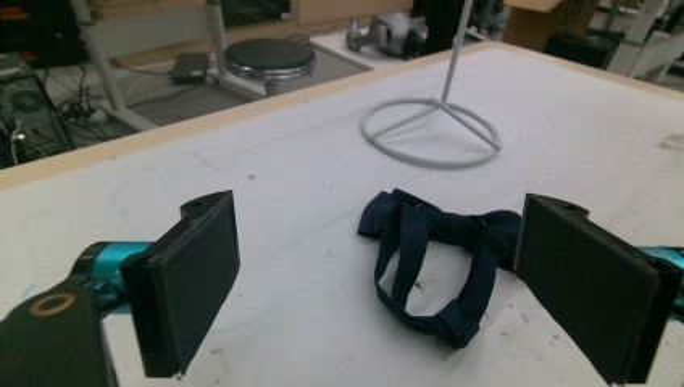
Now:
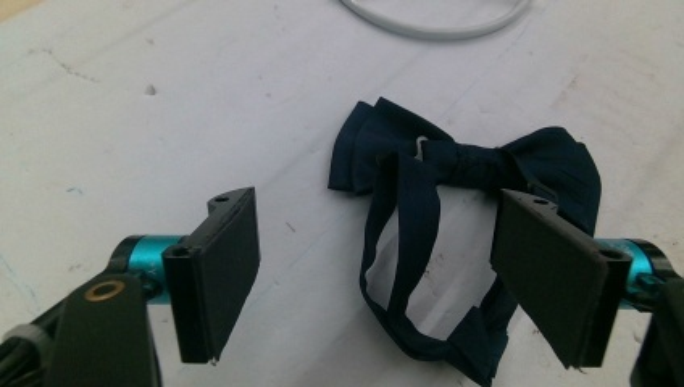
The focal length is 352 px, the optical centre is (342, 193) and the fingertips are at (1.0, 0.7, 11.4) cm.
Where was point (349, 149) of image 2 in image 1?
[372, 211]
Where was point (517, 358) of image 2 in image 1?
[488, 349]
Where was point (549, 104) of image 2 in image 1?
[510, 205]
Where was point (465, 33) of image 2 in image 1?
[453, 163]
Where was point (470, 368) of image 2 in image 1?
[449, 333]
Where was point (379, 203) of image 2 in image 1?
[391, 239]
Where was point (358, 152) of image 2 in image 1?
[378, 213]
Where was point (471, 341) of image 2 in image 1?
[451, 314]
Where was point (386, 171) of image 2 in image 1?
[395, 217]
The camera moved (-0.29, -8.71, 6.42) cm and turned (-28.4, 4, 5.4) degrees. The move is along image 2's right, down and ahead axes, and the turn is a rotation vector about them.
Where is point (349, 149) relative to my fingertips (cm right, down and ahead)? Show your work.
In image 1: (372, 211)
Lens distortion: small
With the camera's turn undone = (372, 211) rotated by (28.4, -4, -5.4) degrees = (341, 24)
Shift in y = 24 - 149 = -125 px
Pixels from centre = 24 - 193 = -169 px
Depth = (focal length * move down - pixels from centre * move ahead) / shift = (352 * (-8.71) - (-169) * 6.42) / (-125) = (-3065.92 - (-1084.98)) / (-125) = -1980.94 / (-125) = 15.8 cm
Right of the camera = (x - centre x) * depth / focal length = (349 - 342) * 15.8 / 352 = 0.3 cm
Down from the camera = (y - centre y) * depth / focal length = (149 - 193) * 15.8 / 352 = -2.0 cm
From the fingertips = (right, down, depth) - fingertips = (0.3, -2.0, 15.8) - (1.0, 0.7, 11.4) = (-0.7, -2.7, 4.4) cm
Would the fingertips close on that exact spot? no
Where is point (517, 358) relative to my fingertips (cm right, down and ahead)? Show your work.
In image 1: (488, 349)
Lens distortion: small
With the camera's turn undone = (488, 349) rotated by (28.4, -4, -5.4) degrees = (455, 152)
Shift in y = 152 - 358 = -206 px
Pixels from centre = 152 - 193 = -41 px
Depth = (focal length * move down - pixels from centre * move ahead) / shift = (352 * (-8.71) - (-41) * 6.42) / (-206) = (-3065.92 - (-263.22)) / (-206) = -2802.7 / (-206) = 13.6 cm
Right of the camera = (x - centre x) * depth / focal length = (517 - 342) * 13.6 / 352 = 6.8 cm
Down from the camera = (y - centre y) * depth / focal length = (358 - 193) * 13.6 / 352 = 6.4 cm
From the fingertips = (right, down, depth) - fingertips = (6.8, 6.4, 13.6) - (1.0, 0.7, 11.4) = (5.8, 5.7, 2.2) cm
Would the fingertips close on that exact spot? no
